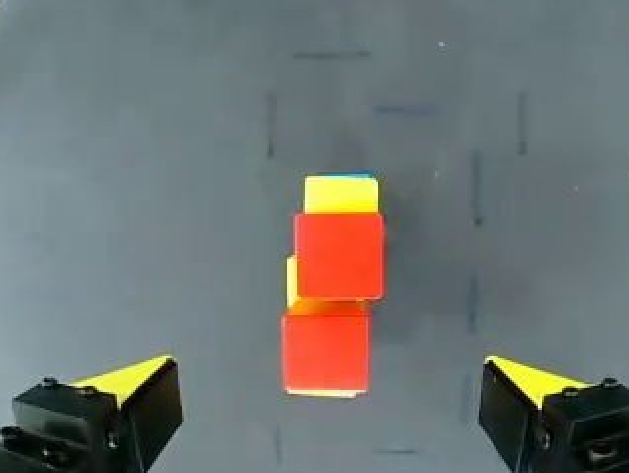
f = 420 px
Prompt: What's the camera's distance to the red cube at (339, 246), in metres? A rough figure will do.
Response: Around 0.14 metres

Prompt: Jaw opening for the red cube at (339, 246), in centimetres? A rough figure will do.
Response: Around 3 centimetres

